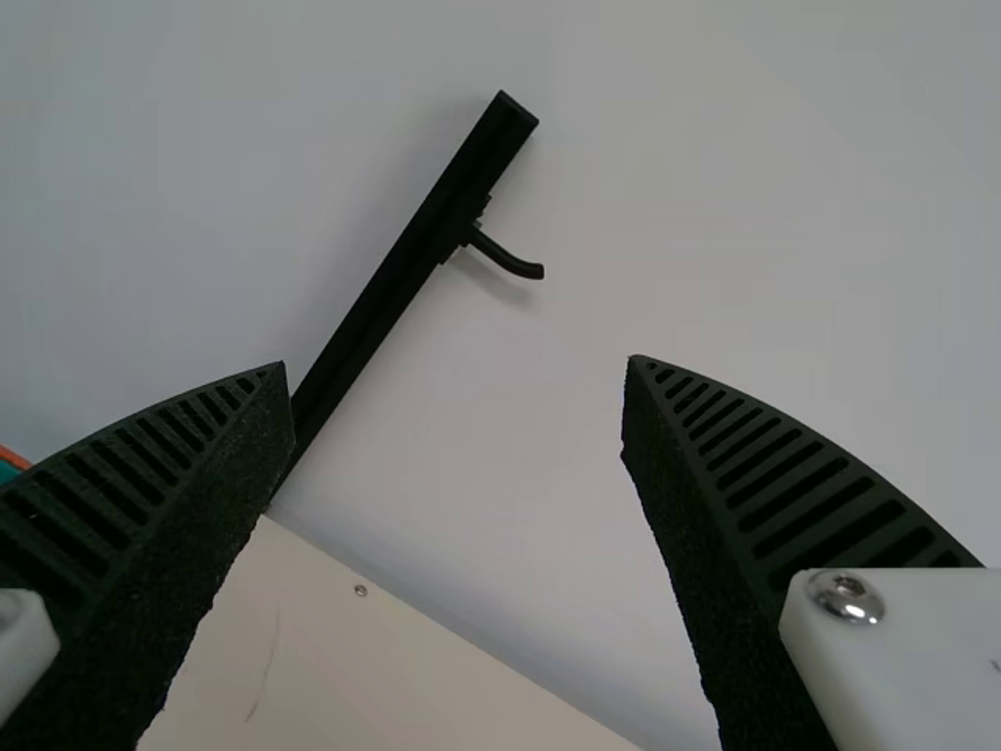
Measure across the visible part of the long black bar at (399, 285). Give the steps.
True size ≈ 4.0 cm
Endpoints: (378, 271), (415, 296)
Size in pixels = √((415 − 378)² + (296 − 271)²) = 45 px
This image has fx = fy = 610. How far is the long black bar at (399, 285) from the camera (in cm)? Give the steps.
Depth = focal length × true size / size in pixels = 610 × 4.0 / 45 = 54.2 cm
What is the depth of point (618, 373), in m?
0.598
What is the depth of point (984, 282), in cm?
53.9
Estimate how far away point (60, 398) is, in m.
0.639
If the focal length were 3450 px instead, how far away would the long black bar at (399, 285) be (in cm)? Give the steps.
Depth = focal length × true size / size in pixels = 3450 × 4.0 / 45 = 306.7 cm
